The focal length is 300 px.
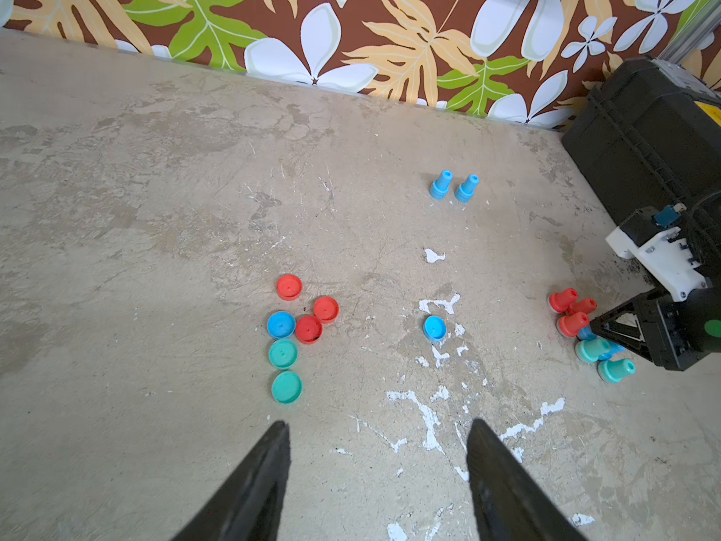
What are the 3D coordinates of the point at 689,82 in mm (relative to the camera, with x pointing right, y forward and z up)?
(580, 487, 310)

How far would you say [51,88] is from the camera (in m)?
0.389

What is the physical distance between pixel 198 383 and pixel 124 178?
23.5 cm

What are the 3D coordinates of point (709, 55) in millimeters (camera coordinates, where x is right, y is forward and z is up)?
(691, 544, 398)

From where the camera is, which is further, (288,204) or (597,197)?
(597,197)

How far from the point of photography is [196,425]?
25.5cm

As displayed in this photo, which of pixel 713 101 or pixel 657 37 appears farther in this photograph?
pixel 657 37

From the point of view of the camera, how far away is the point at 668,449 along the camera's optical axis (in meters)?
0.338

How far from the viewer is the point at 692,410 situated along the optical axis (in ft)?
1.226

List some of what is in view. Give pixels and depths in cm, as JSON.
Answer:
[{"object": "lone blue cap", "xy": [434, 327], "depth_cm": 34.3}, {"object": "loose caps", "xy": [280, 325], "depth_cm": 30.3}, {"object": "black toolbox", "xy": [654, 136], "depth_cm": 47.2}, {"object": "counter", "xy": [141, 235], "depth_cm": 32.2}]

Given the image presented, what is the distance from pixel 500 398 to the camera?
1.058ft

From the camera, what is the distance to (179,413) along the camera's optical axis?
0.256 meters

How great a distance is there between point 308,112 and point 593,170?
56.6 centimetres

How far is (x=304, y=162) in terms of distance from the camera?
0.429 metres

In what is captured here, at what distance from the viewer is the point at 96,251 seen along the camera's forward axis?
30.5 centimetres

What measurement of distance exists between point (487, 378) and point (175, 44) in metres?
0.633

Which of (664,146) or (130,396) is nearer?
(130,396)

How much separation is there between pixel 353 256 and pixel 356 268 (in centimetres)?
1.7
